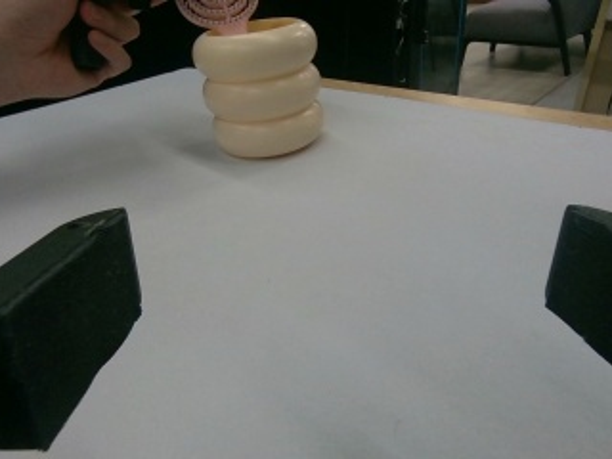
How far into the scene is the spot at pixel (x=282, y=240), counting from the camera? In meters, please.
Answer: Roughly 0.257 m.
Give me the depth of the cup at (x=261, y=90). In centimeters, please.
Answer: Roughly 32.6 cm.
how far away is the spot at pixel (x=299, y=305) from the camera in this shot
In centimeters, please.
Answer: Roughly 20.8 cm.
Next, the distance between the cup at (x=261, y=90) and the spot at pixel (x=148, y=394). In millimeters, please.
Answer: Roughly 237 mm.
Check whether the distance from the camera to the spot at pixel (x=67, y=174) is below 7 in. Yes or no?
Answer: No.
